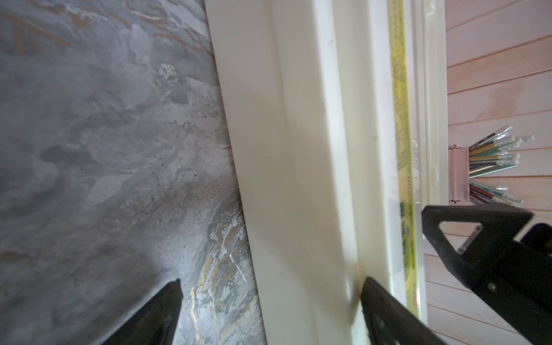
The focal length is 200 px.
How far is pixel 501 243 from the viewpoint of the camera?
0.139 metres

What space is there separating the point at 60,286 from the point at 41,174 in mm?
42

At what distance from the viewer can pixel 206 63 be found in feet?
0.405

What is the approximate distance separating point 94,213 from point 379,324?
12.9 cm

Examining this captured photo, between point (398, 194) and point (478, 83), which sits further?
point (478, 83)

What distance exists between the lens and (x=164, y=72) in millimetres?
106

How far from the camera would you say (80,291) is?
0.079 m

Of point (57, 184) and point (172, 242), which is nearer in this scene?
point (57, 184)

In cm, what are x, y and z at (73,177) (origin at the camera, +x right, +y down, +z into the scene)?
(-8.5, 0.2, 7.9)

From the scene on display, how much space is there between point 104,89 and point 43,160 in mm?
36

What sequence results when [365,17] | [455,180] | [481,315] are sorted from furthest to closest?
[481,315] → [455,180] → [365,17]

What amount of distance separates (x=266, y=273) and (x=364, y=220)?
0.253 feet

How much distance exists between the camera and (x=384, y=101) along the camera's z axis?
0.263 ft

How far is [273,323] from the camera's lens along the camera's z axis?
13.9cm

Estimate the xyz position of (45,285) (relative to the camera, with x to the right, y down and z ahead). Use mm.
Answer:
(-89, 41, 72)

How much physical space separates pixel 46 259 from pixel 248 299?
0.367 ft

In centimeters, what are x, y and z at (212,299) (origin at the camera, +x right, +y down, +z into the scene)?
(-4.0, 7.5, 12.1)

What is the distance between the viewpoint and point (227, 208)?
0.131 metres

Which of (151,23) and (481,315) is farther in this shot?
(481,315)

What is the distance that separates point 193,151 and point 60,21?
0.071 meters

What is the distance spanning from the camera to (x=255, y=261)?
139 mm

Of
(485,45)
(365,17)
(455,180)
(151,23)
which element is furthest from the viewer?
(485,45)

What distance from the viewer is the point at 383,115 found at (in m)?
0.080
